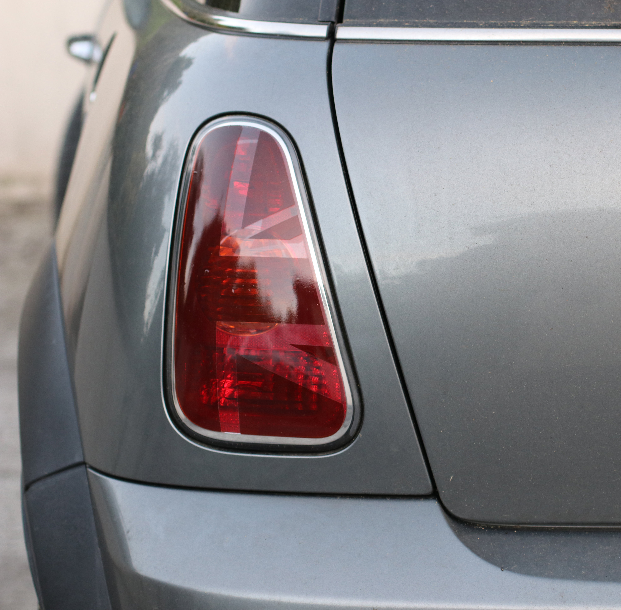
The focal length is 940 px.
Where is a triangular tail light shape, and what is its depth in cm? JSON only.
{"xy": [253, 299], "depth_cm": 89.1}
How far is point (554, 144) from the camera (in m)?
0.876
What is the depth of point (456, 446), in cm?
90.6
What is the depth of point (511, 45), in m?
0.902
